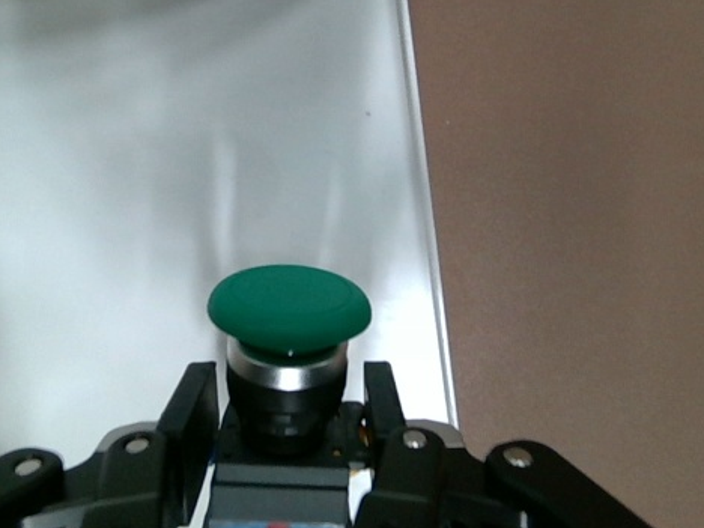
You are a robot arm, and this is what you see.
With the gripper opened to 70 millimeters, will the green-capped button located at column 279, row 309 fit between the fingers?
Yes
